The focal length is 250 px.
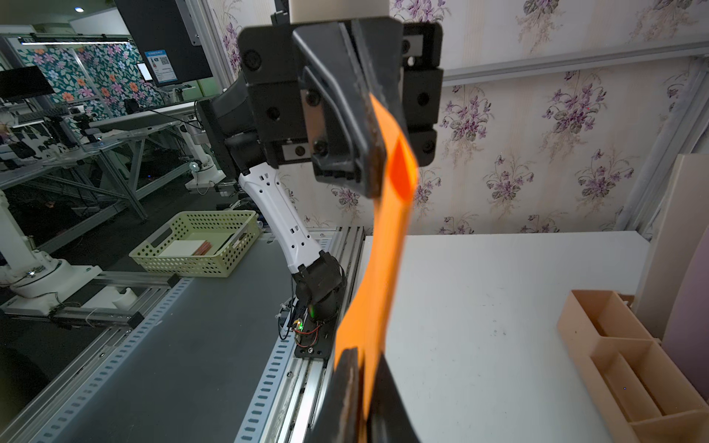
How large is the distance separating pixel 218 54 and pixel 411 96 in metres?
0.670

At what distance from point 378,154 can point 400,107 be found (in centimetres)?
2.1

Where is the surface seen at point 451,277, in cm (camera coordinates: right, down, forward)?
(22.7, 12.8, 59.5)

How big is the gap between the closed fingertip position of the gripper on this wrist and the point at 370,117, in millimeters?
82

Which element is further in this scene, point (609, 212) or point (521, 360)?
point (609, 212)

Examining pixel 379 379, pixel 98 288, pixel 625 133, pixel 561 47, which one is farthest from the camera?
pixel 98 288

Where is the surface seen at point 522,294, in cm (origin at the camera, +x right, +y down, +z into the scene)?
(35.4, 14.9, 53.3)

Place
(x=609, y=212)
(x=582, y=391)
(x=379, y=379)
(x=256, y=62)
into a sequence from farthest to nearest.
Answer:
(x=609, y=212), (x=582, y=391), (x=256, y=62), (x=379, y=379)

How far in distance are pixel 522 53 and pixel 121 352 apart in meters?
1.062

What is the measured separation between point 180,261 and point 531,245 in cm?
94.6

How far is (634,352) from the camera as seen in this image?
1.160 ft

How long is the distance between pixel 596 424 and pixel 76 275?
1.208 m

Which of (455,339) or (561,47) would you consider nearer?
(455,339)

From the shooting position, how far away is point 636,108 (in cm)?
55.0

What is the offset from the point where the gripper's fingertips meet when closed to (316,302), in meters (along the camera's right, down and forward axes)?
(-0.079, 0.098, 0.390)

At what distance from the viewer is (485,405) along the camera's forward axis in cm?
38.5

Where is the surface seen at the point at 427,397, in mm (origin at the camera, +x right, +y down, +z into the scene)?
(114, 269, 404)

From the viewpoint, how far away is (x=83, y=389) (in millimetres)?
490

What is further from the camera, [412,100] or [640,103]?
[640,103]

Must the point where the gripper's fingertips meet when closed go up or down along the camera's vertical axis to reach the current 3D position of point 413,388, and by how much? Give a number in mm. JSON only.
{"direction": "down", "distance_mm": 213}

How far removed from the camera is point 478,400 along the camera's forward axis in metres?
0.392

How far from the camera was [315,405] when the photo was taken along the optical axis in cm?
6.8

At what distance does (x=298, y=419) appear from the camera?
40.4 cm

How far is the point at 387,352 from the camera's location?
472mm

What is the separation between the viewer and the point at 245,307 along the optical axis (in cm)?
60.3

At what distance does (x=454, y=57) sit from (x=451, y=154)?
20.9cm

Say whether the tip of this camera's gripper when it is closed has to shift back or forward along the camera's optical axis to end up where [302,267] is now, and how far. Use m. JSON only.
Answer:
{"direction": "forward", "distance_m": 0.349}
